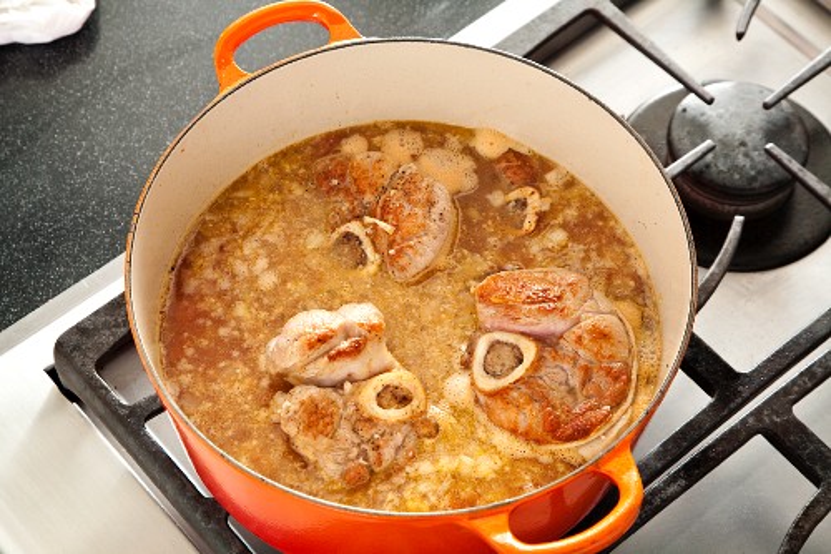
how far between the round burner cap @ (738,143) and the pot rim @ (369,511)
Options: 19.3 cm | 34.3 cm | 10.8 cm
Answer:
34.3 cm
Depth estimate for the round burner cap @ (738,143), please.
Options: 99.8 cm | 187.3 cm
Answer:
99.8 cm
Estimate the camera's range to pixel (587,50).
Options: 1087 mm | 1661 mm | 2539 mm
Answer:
1087 mm
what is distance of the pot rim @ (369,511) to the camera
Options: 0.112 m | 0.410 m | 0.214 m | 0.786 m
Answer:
0.786 m
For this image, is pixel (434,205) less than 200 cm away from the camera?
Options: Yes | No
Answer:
Yes
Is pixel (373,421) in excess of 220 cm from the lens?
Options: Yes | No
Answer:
No
